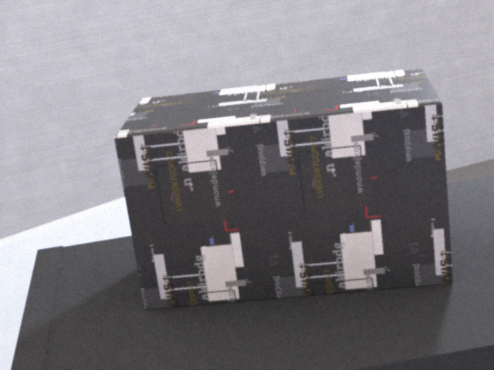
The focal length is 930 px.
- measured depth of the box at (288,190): 0.36 m
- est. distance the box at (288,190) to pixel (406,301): 0.06 m
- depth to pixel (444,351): 0.32 m
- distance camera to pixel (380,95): 0.37 m
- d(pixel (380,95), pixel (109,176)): 3.08 m
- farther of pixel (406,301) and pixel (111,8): pixel (111,8)
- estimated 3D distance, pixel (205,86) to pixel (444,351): 3.15 m
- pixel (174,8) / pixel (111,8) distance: 0.23 m
